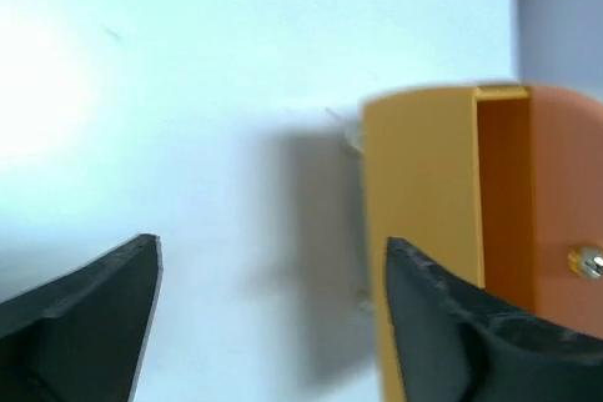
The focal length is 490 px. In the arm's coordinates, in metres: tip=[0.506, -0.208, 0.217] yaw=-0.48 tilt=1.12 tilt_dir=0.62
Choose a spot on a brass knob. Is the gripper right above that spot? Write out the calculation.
Brass knob: pixel (588, 260)
Where the gripper would land: (60, 228)
Error right in the image ≈ 0.235 m
Error up in the image ≈ -0.019 m
Image right, in the arm's axes = (cos(yaw), sin(yaw)) = (cos(-0.48), sin(-0.48)) = (0.887, -0.462)
Image up, in the arm's axes = (-sin(yaw), cos(yaw)) = (0.462, 0.887)
Move = error right · image right + error up · image up = 0.235 · (0.887, -0.462) + (-0.019) · (0.462, 0.887) = (0.200, -0.125) m
New position = tip + move = (0.506, -0.208) + (0.200, -0.125) = (0.706, -0.333) m
Distance to move = √(0.200² + (-0.125)²) = 0.236 m
Lined up (within 0.02 m)? 0.236 ≥ 0.02, so no
